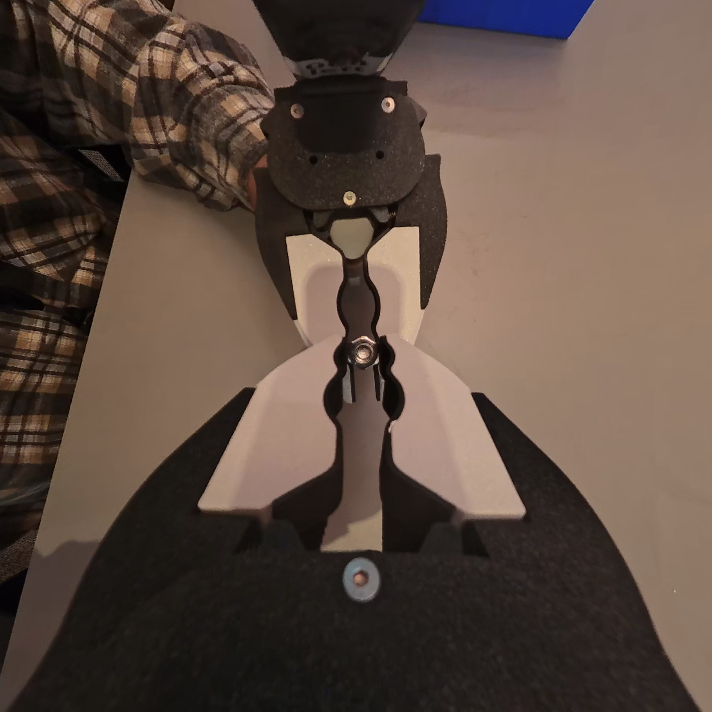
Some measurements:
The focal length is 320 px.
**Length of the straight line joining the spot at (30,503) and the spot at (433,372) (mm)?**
Straight line: 442 millimetres.

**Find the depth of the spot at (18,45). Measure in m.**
0.245 metres or so.

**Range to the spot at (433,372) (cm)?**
Estimated at 10.2 centimetres.

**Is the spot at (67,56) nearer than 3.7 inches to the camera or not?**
No

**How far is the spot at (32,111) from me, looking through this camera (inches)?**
Approximately 11.3 inches.

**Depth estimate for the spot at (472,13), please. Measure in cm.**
29.6 centimetres, roughly.

